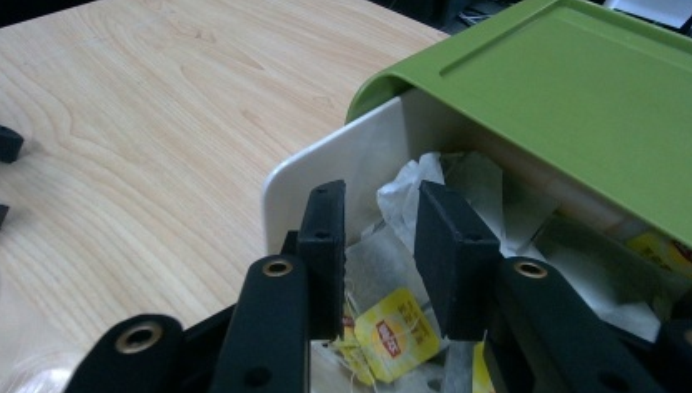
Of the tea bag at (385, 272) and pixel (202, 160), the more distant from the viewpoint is pixel (202, 160).
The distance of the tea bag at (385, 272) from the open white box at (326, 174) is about 0.06 meters.
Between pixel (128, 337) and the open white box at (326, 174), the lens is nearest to pixel (128, 337).
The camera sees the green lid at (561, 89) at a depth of 0.13 meters.
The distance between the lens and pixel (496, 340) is 0.07 meters.
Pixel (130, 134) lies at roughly 0.28 meters from the camera.
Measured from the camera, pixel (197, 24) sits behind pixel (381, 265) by 0.23 meters.
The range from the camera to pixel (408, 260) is 0.16 meters.
